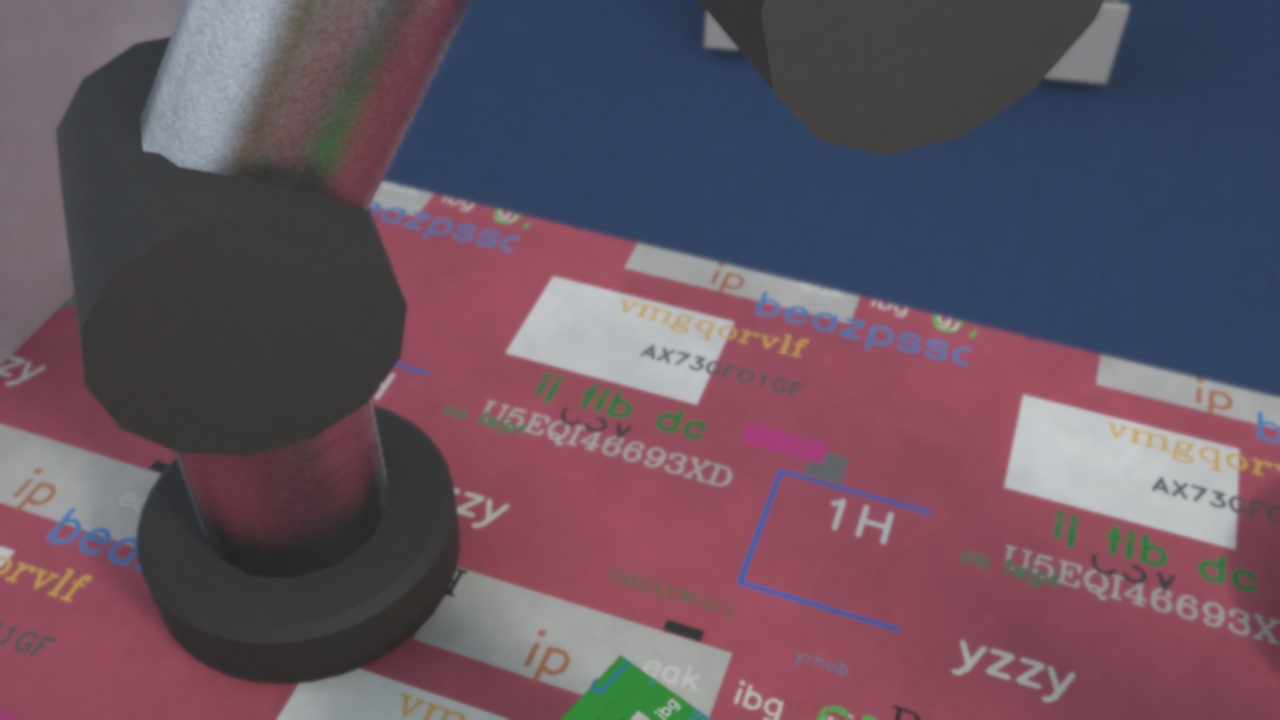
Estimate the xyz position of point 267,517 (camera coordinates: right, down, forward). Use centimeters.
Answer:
(-12.8, 5.4, 44.5)

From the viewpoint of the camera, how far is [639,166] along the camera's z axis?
1743 millimetres

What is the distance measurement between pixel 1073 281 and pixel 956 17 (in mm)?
1385

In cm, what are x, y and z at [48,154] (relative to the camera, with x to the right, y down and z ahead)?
(-27.0, -9.4, 58.8)

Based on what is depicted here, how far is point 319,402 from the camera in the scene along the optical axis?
15.57 inches

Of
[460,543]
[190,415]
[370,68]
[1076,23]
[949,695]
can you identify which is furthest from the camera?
[460,543]

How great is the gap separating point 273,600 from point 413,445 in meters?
0.085

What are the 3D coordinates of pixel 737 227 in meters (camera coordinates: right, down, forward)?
(0.125, -0.170, 1.654)

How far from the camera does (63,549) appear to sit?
52.0 centimetres

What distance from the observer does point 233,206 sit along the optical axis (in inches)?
13.54

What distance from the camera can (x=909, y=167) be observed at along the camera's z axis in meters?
1.751

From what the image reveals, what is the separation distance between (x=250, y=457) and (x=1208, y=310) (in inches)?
54.95

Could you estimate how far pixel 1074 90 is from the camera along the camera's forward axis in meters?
1.892

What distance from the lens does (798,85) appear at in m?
0.280

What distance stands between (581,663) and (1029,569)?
18.4cm

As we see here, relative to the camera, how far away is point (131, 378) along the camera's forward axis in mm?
363

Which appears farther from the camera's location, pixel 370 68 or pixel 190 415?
pixel 190 415

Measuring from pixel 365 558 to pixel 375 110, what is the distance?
0.189 meters

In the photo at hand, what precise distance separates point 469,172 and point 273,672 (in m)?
1.316

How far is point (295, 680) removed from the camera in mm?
472

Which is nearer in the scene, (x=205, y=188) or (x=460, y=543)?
(x=205, y=188)

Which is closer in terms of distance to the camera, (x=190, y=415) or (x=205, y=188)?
(x=205, y=188)

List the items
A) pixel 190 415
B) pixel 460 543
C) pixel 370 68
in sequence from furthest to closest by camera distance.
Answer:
pixel 460 543 > pixel 190 415 > pixel 370 68
